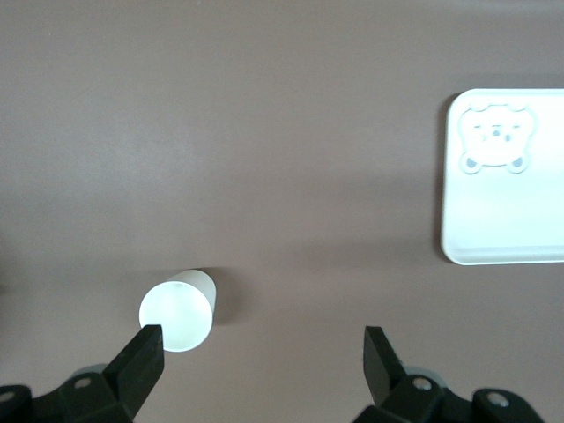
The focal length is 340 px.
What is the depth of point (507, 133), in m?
0.43
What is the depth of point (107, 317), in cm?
43.6
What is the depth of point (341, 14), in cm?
40.5
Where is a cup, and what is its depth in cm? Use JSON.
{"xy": [179, 304], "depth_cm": 35.7}
